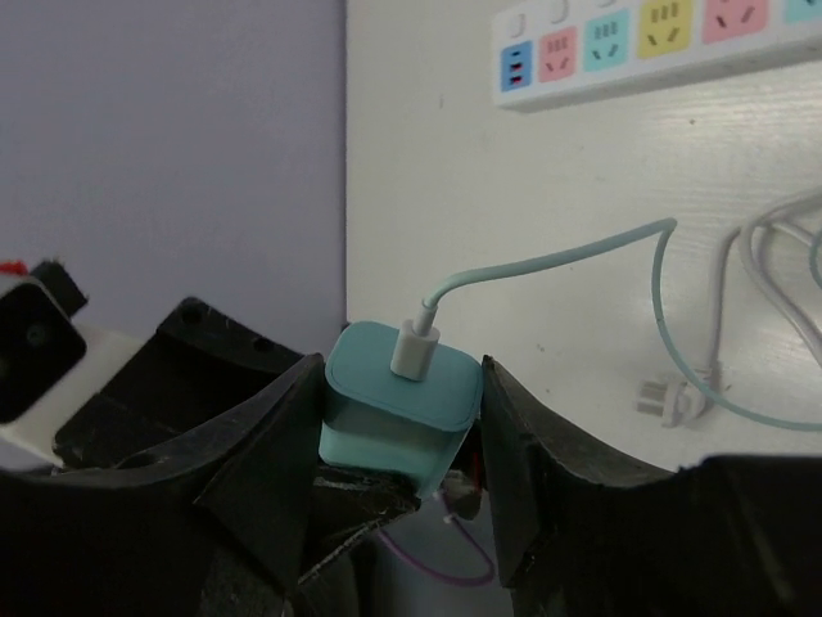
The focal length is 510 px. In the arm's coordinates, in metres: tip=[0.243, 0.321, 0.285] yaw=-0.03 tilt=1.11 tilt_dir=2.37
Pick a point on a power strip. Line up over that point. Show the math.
Power strip: pixel (563, 52)
Spot straight below the gripper: (798, 279)
Gap right in the image ≈ -0.160 m
Gap up in the image ≈ 0.152 m
Image right, in the arm's axes = (cos(yaw), sin(yaw)) = (cos(-0.03), sin(-0.03)) = (1.000, -0.030)
Image up, in the arm's axes = (-sin(yaw), cos(yaw)) = (0.030, 1.000)
Move = gap right × image right + gap up × image up = -0.160 × (1.000, -0.030) + 0.152 × (0.030, 1.000) = (-0.155, 0.157) m
Target = tip + move = (0.243, 0.321) + (-0.155, 0.157) = (0.088, 0.478) m
Length of the move = √((-0.155)² + 0.157²) = 0.221 m
Lined up to begin with (within 0.02 m)? 0.221 ≥ 0.02, so no
